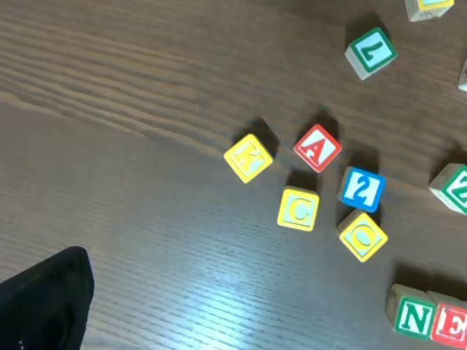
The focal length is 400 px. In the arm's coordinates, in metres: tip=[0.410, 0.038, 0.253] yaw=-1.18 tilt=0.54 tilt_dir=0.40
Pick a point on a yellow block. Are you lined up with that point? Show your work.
Yellow block: at (297, 215)
Where the gripper would land: (279, 193)
Offset right in the image ≈ 0.015 m
Offset up in the image ≈ -0.016 m
Image right, in the arm's axes = (cos(yaw), sin(yaw)) = (cos(-1.18), sin(-1.18)) = (0.381, -0.925)
Image up, in the arm's axes = (-sin(yaw), cos(yaw)) = (0.925, 0.381)
Move = offset right × image right + offset up × image up = 0.015 × (0.381, -0.925) + (-0.016) × (0.925, 0.381) = (-0.009, -0.020) m
Goal = tip + move = (0.410, 0.038) + (-0.009, -0.020) = (0.401, 0.018) m
Length of the move = √((-0.009)² + (-0.020)²) = 0.022 m
Lined up (within 0.02 m)? 0.022 ≥ 0.02, so no
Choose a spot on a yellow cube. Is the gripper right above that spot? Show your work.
Yellow cube: at (248, 158)
Where the gripper would land: (279, 193)
Offset right in the image ≈ -0.026 m
Offset up in the image ≈ 0.030 m
Image right, in the arm's axes = (cos(yaw), sin(yaw)) = (cos(-1.18), sin(-1.18)) = (0.381, -0.925)
Image up, in the arm's axes = (-sin(yaw), cos(yaw)) = (0.925, 0.381)
Move = offset right × image right + offset up × image up = -0.026 × (0.381, -0.925) + 0.030 × (0.925, 0.381) = (0.018, 0.035) m
Goal = tip + move = (0.410, 0.038) + (0.018, 0.035) = (0.428, 0.073) m
Length of the move = √(0.018² + 0.035²) = 0.039 m
Lined up (within 0.02 m)? 0.039 ≥ 0.02, so no
